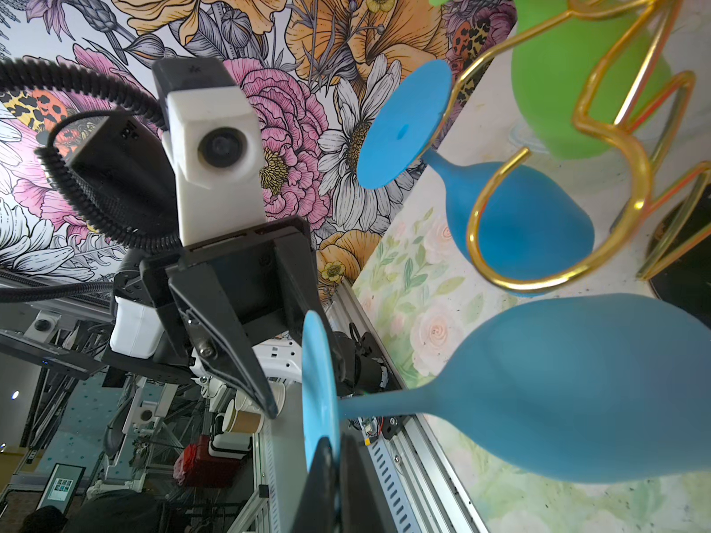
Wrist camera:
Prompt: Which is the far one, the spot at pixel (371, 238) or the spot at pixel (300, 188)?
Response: spot at pixel (371, 238)

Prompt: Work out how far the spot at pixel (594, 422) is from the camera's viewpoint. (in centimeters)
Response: 11.2

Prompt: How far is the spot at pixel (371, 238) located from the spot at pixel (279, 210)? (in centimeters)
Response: 24.7

